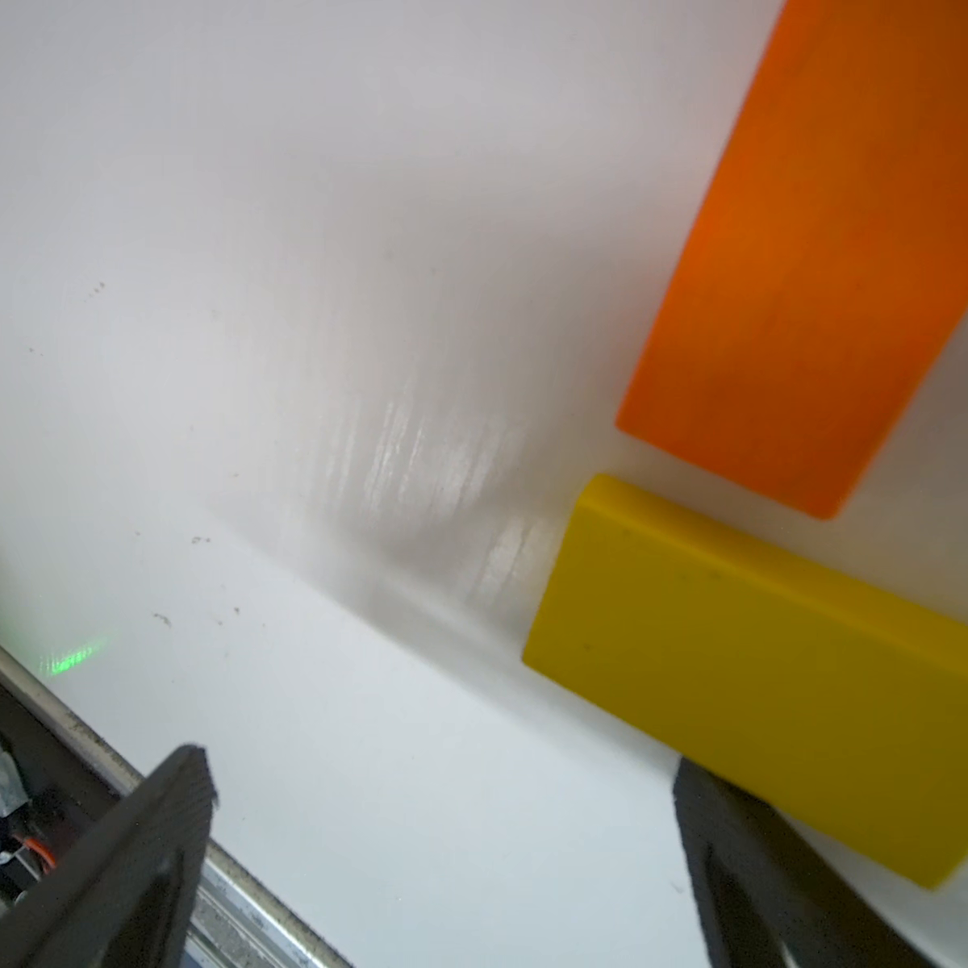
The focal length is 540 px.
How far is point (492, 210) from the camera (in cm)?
8.1
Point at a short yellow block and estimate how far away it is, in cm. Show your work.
Location: (857, 707)
Edges: (738, 785), (849, 577)
Apparent size = √((849 − 738)² + (785 − 577)²) = 236 px
Real size ≈ 3.1 cm
Distance from the camera = focal length × real size / apparent size = 540 × 3.1 / 236 = 7.1 cm
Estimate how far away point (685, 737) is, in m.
0.078
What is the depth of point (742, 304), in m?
0.065
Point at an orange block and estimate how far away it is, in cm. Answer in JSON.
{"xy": [915, 109], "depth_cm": 5.5}
